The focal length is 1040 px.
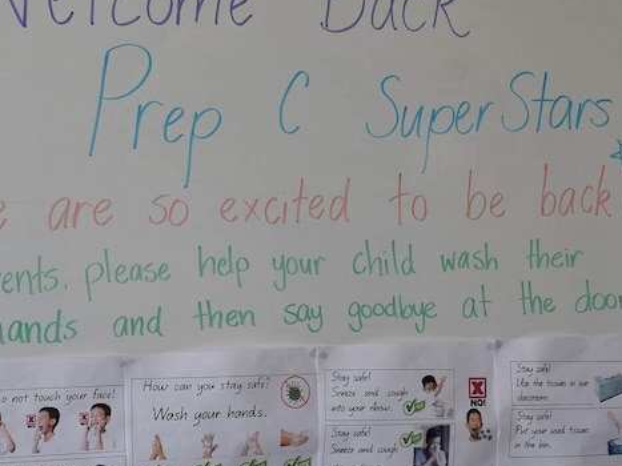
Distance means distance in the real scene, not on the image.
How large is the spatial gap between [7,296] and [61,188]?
0.19m

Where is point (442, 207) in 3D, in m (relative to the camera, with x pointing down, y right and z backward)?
(-0.05, 0.24, -1.86)

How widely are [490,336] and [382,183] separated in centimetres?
34

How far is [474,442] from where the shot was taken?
1.86 meters

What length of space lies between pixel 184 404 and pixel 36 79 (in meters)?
0.58

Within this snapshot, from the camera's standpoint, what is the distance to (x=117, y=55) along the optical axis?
1.72 m

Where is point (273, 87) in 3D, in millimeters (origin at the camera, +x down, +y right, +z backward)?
(-251, -64, -1791)

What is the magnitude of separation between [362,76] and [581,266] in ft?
1.78

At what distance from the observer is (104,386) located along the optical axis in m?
1.70

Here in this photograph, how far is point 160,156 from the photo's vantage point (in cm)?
174

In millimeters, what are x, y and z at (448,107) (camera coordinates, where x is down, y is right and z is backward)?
(-228, 248, -1872)

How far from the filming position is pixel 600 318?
6.33 feet

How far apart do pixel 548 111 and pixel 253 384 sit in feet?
2.42

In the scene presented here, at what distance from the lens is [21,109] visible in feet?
5.51

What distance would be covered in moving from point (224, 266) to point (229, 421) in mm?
259

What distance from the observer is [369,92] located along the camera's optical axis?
6.02ft

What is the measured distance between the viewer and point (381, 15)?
1846 mm

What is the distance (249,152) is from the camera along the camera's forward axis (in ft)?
5.83
